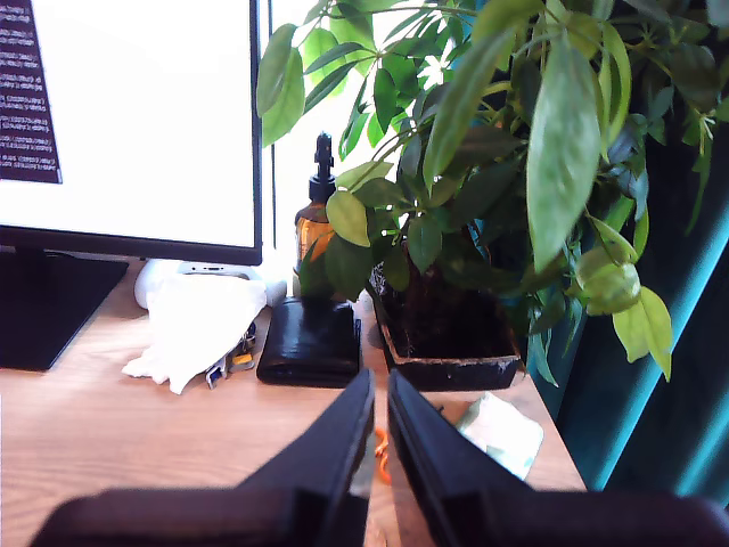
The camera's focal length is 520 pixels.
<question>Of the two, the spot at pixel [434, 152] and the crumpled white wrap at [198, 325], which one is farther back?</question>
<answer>the crumpled white wrap at [198, 325]</answer>
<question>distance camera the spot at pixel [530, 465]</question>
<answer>41 centimeters</answer>
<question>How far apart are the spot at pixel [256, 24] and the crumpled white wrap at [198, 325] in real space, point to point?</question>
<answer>27 centimeters</answer>
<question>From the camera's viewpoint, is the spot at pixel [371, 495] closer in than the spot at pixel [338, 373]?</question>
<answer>yes</answer>
